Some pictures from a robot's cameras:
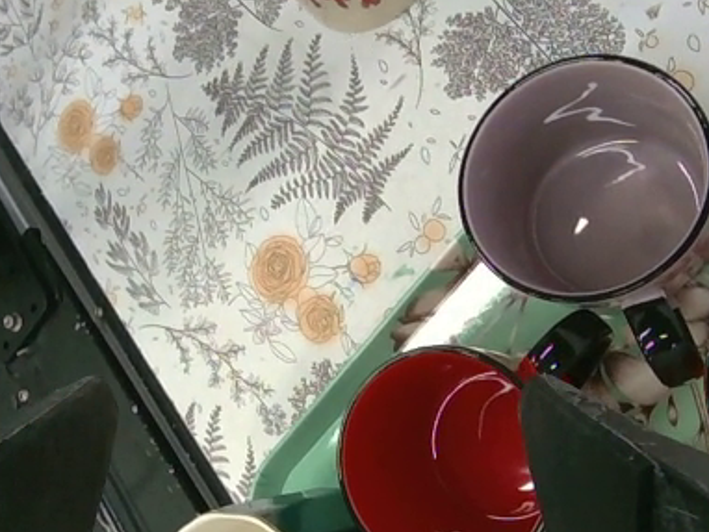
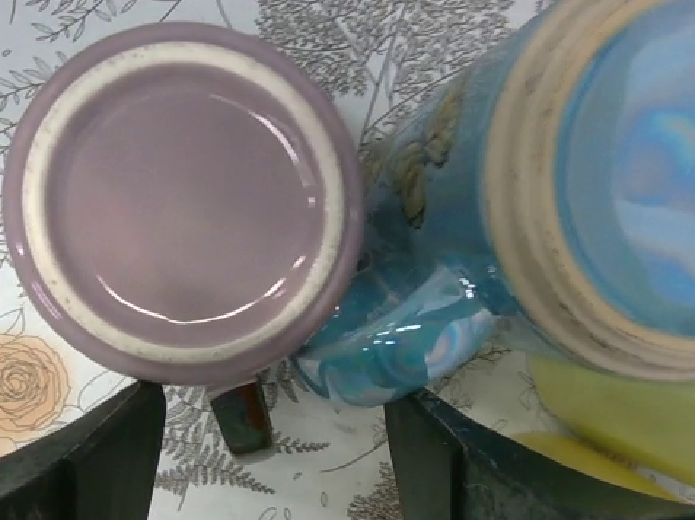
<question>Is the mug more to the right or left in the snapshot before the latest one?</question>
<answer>right</answer>
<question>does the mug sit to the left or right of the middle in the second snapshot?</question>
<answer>left</answer>
